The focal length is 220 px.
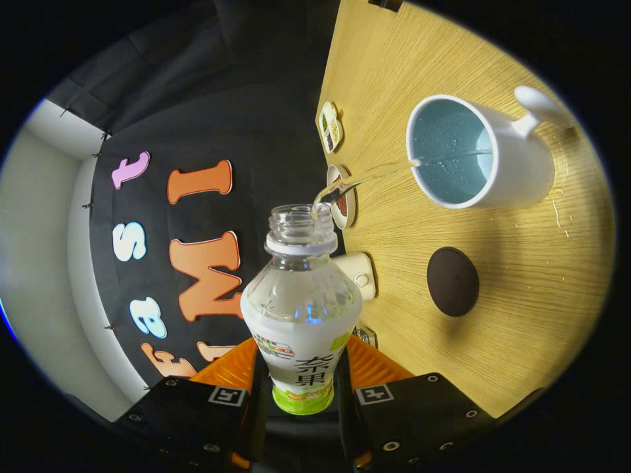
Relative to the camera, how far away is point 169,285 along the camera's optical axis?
0.704m

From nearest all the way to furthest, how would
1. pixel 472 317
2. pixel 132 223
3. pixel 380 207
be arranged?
pixel 472 317
pixel 380 207
pixel 132 223

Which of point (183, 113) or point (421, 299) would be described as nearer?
point (421, 299)

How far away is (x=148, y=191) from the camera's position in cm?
72.0

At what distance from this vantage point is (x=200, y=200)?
733 mm

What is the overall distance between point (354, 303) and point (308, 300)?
23 mm

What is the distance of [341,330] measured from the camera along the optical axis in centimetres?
8.5

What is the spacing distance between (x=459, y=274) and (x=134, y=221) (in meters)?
1.100

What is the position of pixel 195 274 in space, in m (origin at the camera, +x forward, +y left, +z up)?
(0.710, 0.450, -0.160)

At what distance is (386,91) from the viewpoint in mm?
254

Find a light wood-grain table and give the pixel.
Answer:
(532, 328)

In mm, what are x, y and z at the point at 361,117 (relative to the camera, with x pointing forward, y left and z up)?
(370, -96, 280)

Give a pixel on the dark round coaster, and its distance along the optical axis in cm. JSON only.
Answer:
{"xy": [452, 281], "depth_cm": 21.6}

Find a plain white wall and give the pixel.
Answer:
(34, 217)

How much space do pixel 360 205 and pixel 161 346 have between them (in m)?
1.077

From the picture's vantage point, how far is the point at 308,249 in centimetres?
8.5

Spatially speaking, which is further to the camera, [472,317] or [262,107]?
[262,107]

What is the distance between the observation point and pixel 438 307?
0.245m

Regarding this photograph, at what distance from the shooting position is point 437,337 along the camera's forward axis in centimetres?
24.9

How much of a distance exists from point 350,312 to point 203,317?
2.722 feet
